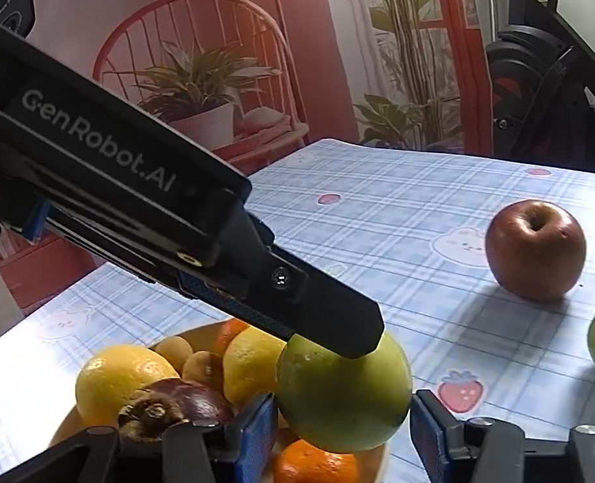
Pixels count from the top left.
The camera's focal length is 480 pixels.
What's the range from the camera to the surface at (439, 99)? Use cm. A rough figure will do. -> Roughly 111 centimeters.
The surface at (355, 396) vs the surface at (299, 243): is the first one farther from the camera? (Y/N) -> N
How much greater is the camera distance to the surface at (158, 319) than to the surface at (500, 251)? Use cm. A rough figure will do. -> by 12 centimeters
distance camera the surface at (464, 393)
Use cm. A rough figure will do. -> 23 centimeters.
